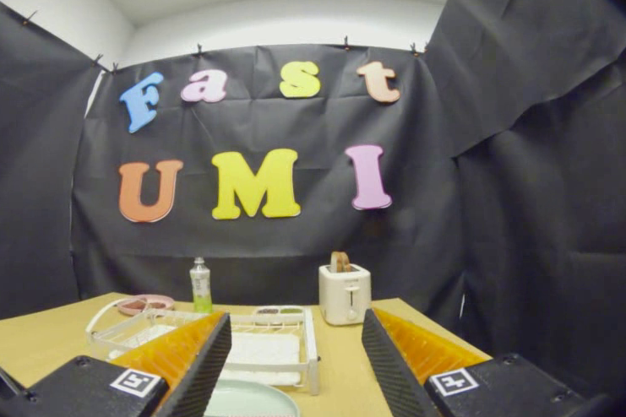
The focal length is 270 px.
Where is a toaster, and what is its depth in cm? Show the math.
Pixel: (343, 294)
Endpoints: (319, 295), (370, 293)
Size in the image = sqrt((370 - 319)**2 + (295 - 293)**2) = 51 px
Physical size ~ 13.3 cm
Depth = focal length * physical size / size in the image = 270 * 13.3 / 51 = 70.4 cm
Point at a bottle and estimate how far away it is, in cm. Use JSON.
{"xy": [200, 286], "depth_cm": 72.7}
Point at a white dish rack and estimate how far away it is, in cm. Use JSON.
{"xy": [268, 345], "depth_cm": 51.9}
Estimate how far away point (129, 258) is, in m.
0.960
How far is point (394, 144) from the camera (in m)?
1.099
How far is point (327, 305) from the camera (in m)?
0.672
